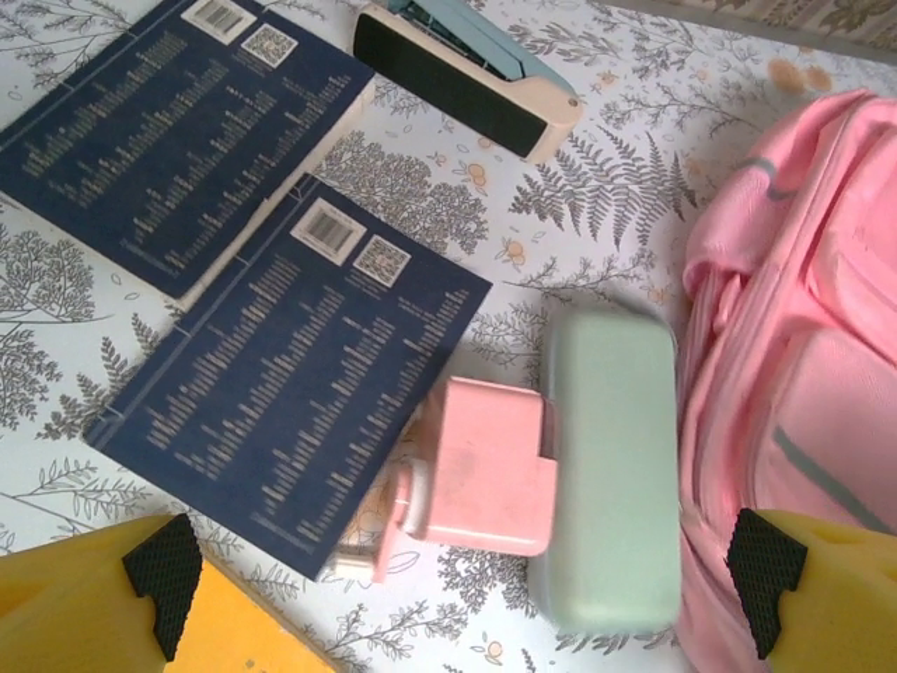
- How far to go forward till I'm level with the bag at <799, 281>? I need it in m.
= 0.25
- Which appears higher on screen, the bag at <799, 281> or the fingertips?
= the bag at <799, 281>
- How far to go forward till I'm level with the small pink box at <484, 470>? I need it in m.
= 0.13
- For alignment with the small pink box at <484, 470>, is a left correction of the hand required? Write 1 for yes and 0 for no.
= 0
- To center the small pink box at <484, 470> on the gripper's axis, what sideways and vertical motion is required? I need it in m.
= 0.01 to the right, then 0.09 down
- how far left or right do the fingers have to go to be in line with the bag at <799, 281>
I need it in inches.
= 8 to the right
